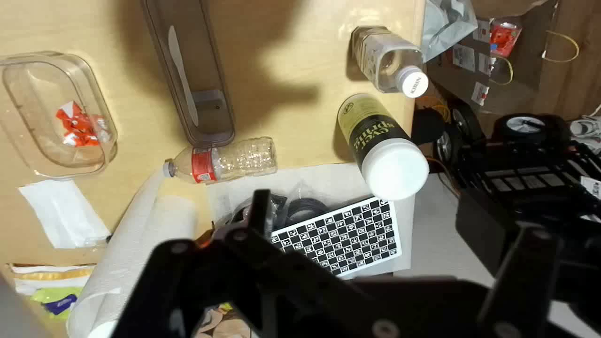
Can you tell how far point (386,196) is from the camera? No need to be exact.
About 460 millimeters
Which one's further back, point (342,134) or point (518,56)?
Point (518,56)
Looking at this photo, what's the depth of point (173,76)? No need to be exact.
About 561 millimeters
So how far is point (50,48) from point (173,76)? No need to be exact.
About 183 millimeters
Calculate the distance from point (342,134) to point (386,196). No need to be exact.
About 219 millimeters
